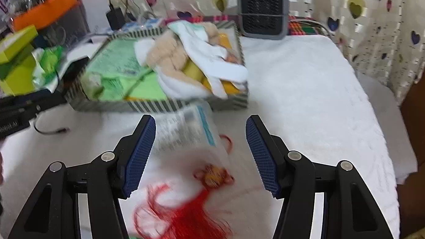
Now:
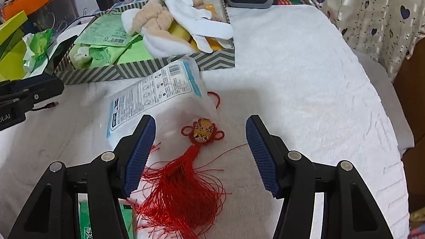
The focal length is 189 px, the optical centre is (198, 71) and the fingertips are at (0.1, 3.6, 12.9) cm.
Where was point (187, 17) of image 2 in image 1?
[201, 55]
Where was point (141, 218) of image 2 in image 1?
out of view
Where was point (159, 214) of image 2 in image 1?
out of view
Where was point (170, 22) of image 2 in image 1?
[184, 61]
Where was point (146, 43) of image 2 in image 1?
[160, 82]
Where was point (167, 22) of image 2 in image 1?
[182, 61]
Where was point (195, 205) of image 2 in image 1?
out of view
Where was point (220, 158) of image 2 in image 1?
[229, 201]
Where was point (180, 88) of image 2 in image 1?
[194, 137]
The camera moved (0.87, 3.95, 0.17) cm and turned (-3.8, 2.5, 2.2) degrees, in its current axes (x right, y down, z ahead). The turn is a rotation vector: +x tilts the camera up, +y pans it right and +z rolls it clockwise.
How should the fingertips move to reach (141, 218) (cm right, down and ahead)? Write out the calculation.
In image 1: out of view, so can't triangulate
Estimated depth ≈ 13.3 cm
Right of the camera ≈ -5.5 cm
Down from the camera ≈ 14.1 cm
From the fingertips = (right, down, depth) - fingertips = (-5.5, 14.1, 13.3) - (0.1, 3.6, 12.9) = (-5.6, 10.5, 0.4) cm
Between the fingers? no
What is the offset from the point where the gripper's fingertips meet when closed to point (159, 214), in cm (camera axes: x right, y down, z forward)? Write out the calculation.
In image 1: out of view, so can't triangulate
Estimated depth ≈ 13.4 cm
Right of the camera ≈ -3.6 cm
Down from the camera ≈ 13.2 cm
From the fingertips = (right, down, depth) - fingertips = (-3.6, 13.2, 13.4) - (0.1, 3.6, 12.9) = (-3.7, 9.6, 0.5) cm
Between the fingers? no
